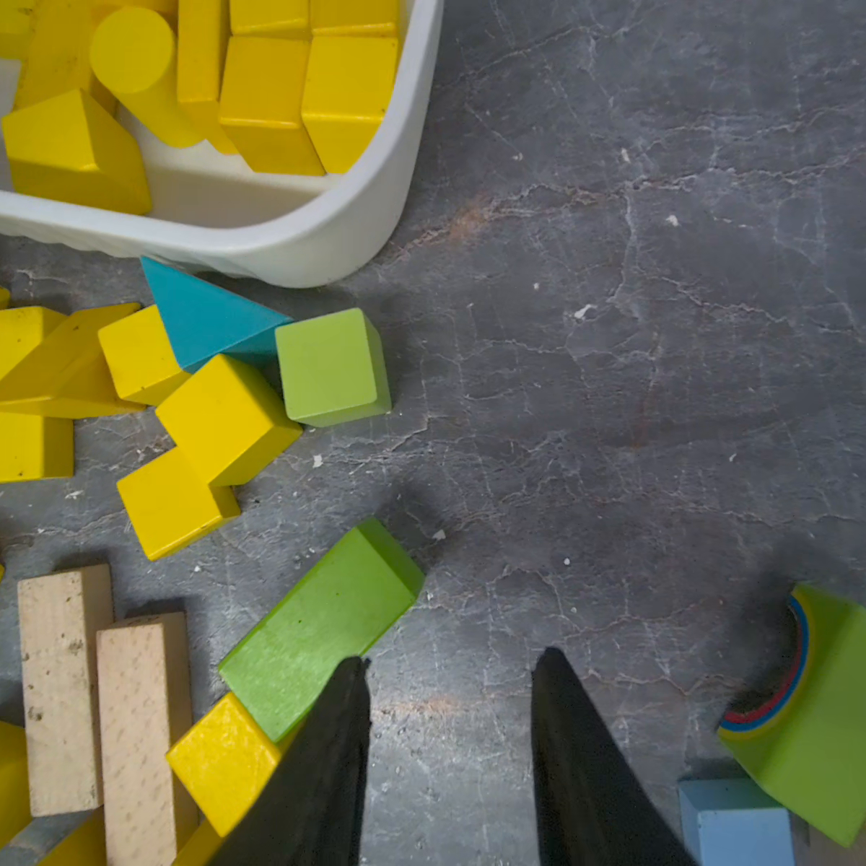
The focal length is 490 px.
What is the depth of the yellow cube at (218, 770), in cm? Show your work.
Physical size ≈ 2.8 cm
Opposite edges: (190, 794), (263, 733)
Apparent size = √((263 − 190)² + (794 − 733)²) = 95 px
Depth = focal length × physical size / apparent size = 490 × 2.8 / 95 = 14.4 cm
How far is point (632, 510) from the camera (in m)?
0.177
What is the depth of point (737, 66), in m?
0.189
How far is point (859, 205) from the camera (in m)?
0.182
